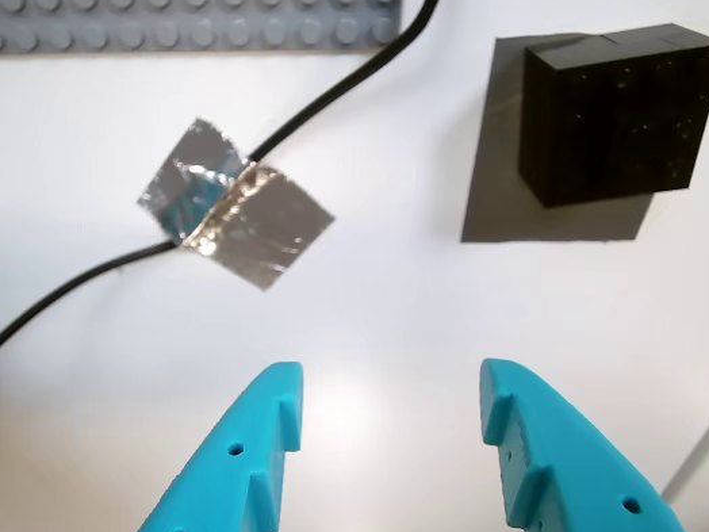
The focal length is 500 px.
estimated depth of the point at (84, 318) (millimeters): 154
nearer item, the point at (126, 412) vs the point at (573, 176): point at (573, 176)
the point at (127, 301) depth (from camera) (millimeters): 151
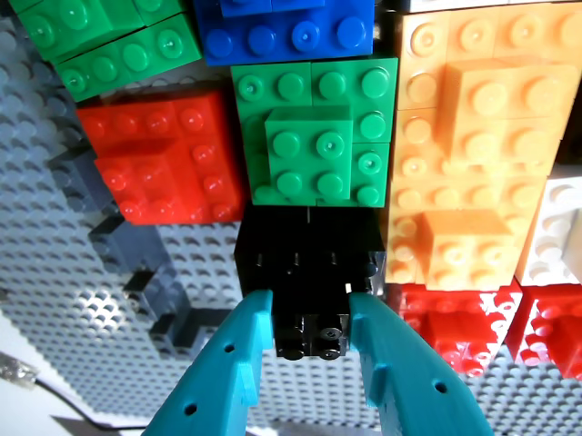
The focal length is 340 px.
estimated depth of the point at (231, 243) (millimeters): 118
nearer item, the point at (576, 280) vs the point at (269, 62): point at (269, 62)
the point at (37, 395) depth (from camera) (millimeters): 229
